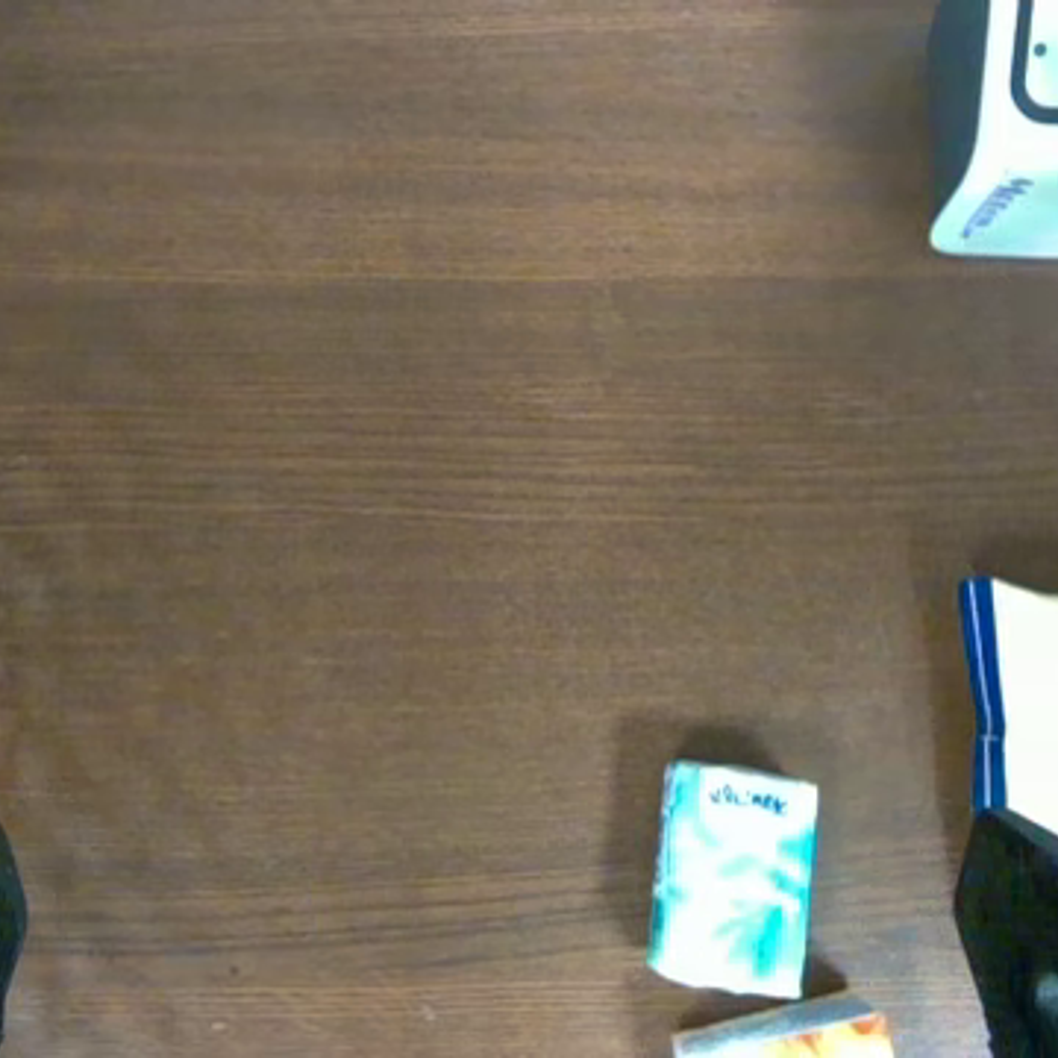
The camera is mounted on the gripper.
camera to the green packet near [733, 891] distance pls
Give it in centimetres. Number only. 34.0
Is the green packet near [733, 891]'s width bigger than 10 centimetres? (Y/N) N
